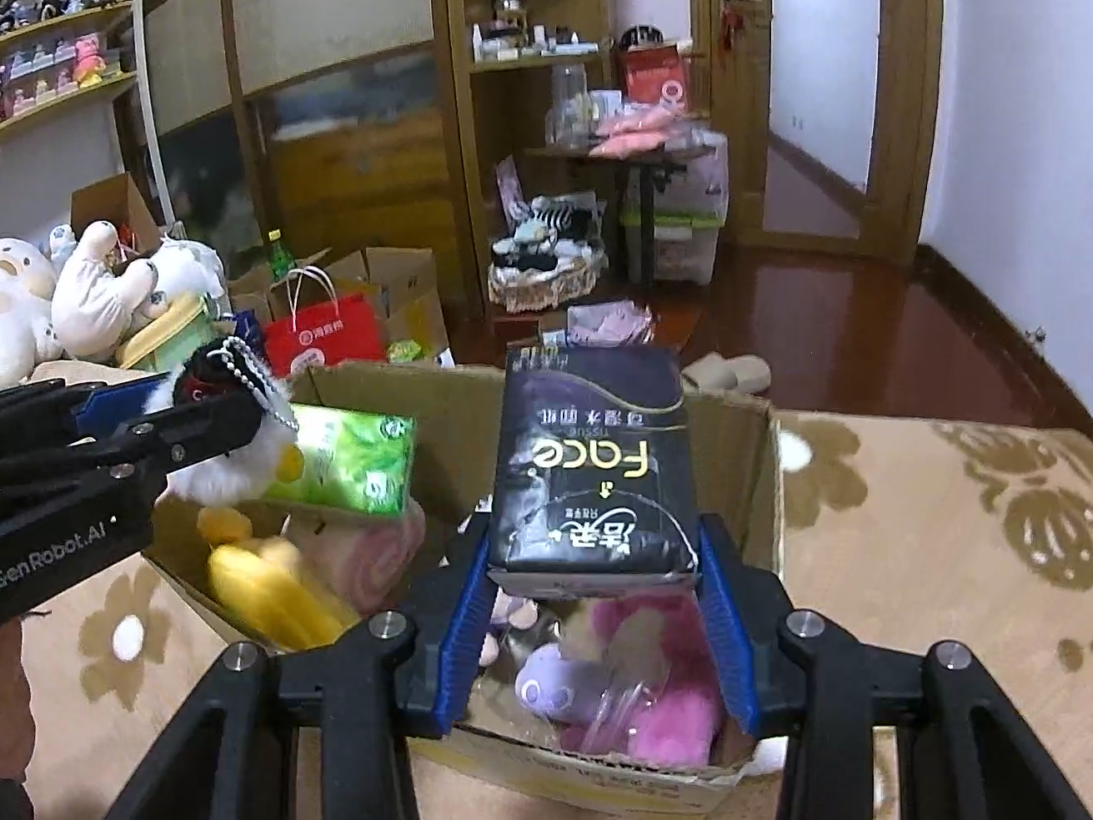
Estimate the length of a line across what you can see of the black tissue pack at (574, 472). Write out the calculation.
Real size: about 4.3 cm
Edge pixels: (496, 473), (691, 472)
Size in pixels = sqrt((691 - 496)^2 + (473 - 472)^2) = 195 px
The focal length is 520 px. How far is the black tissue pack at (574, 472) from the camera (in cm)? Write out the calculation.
Depth = focal length * real size / size in pixels = 520 * 4.3 / 195 = 11.5 cm
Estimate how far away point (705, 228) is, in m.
1.387
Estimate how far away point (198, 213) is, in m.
1.350
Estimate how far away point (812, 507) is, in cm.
27.9
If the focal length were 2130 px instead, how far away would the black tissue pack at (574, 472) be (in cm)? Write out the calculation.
Depth = focal length * real size / size in pixels = 2130 * 4.3 / 195 = 47.0 cm
